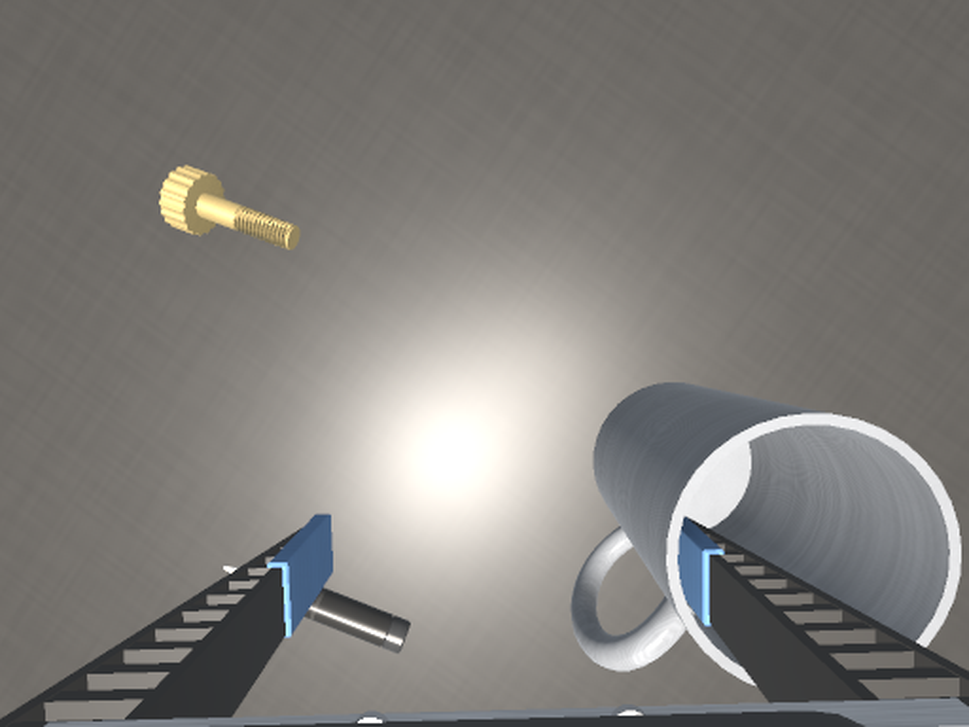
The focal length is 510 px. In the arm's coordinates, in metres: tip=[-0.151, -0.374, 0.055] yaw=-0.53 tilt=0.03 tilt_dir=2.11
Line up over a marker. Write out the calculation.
Marker: at (356, 620)
Where the gripper would land: (497, 471)
Offset right in the image ≈ -0.067 m
Offset up in the image ≈ -0.065 m
Image right, in the arm's axes = (cos(yaw), sin(yaw)) = (cos(-0.53), sin(-0.53)) = (0.863, -0.506)
Image up, in the arm's axes = (-sin(yaw), cos(yaw)) = (0.506, 0.863)
Move = offset right × image right + offset up × image up = -0.067 × (0.863, -0.506) + (-0.065) × (0.506, 0.863) = (-0.091, -0.022) m
Target = tip + move = (-0.151, -0.374) + (-0.091, -0.022) = (-0.242, -0.396) m
Length of the move = √((-0.091)² + (-0.022)²) = 0.094 m
Lined up already (within 0.02 m)? 0.094 ≥ 0.02, so no
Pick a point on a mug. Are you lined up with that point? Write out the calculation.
Mug: at (769, 504)
Where the gripper would land: (497, 471)
Offset right in the image ≈ 0.117 m
Offset up in the image ≈ -0.009 m
Image right, in the arm's axes = (cos(yaw), sin(yaw)) = (cos(-0.53), sin(-0.53)) = (0.863, -0.506)
Image up, in the arm's axes = (-sin(yaw), cos(yaw)) = (0.506, 0.863)
Move = offset right × image right + offset up × image up = 0.117 × (0.863, -0.506) + (-0.009) × (0.506, 0.863) = (0.096, -0.067) m
Target = tip + move = (-0.151, -0.374) + (0.096, -0.067) = (-0.055, -0.441) m
Length of the move = √(0.096² + (-0.067)²) = 0.117 m
Lined up (within 0.02 m)? 0.117 ≥ 0.02, so no
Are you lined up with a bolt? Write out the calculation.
Bolt: at (201, 207)
Where the gripper would land: (497, 471)
Offset right in the image ≈ -0.129 m
Offset up in the image ≈ 0.127 m
Image right, in the arm's axes = (cos(yaw), sin(yaw)) = (cos(-0.53), sin(-0.53)) = (0.863, -0.506)
Image up, in the arm's axes = (-sin(yaw), cos(yaw)) = (0.506, 0.863)
Move = offset right × image right + offset up × image up = -0.129 × (0.863, -0.506) + 0.127 × (0.506, 0.863) = (-0.047, 0.175) m
Target = tip + move = (-0.151, -0.374) + (-0.047, 0.175) = (-0.198, -0.199) m
Length of the move = √((-0.047)² + 0.175²) = 0.181 m
Lined up (within 0.02 m)? 0.181 ≥ 0.02, so no
